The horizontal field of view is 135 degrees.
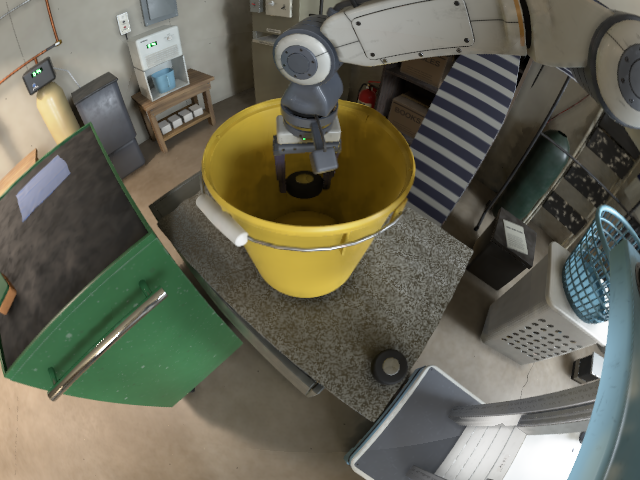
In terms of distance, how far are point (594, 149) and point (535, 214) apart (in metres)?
0.824

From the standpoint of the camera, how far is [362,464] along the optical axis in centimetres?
76.4

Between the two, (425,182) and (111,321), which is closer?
(111,321)

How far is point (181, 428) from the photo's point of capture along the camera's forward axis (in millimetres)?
941

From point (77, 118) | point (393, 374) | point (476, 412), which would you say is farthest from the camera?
point (77, 118)

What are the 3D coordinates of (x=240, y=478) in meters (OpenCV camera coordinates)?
(-0.356, 1.069, 0.842)

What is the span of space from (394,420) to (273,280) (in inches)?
33.47

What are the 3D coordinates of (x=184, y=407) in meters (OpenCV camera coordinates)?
(-0.644, 0.796, 1.003)

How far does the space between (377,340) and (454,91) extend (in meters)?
1.413

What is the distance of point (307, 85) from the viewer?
0.244 meters

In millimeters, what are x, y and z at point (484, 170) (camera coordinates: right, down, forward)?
(1380, -583, 1932)

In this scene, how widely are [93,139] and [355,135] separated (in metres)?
0.776

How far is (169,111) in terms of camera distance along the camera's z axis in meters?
2.115

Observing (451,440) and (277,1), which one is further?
(277,1)

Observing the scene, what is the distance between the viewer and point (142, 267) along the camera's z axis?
0.422m

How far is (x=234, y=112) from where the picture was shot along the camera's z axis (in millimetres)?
2359

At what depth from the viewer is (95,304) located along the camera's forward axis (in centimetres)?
36.1

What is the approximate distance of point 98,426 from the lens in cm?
83.8

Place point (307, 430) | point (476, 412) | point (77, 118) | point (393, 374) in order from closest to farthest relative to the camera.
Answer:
point (393, 374)
point (476, 412)
point (307, 430)
point (77, 118)

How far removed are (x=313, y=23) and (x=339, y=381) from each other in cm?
48.9

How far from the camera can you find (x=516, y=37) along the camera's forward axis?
4.59 inches

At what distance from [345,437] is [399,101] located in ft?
6.932
